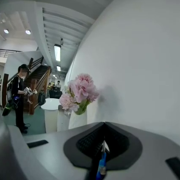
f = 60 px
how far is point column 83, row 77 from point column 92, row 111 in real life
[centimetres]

around 21.2 centimetres

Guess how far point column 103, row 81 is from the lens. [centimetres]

around 29.2 centimetres

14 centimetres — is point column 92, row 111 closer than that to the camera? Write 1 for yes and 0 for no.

0

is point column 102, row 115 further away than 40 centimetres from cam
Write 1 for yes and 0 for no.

0

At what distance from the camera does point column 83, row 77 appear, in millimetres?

around 200 millimetres

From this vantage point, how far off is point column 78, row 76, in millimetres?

around 202 millimetres

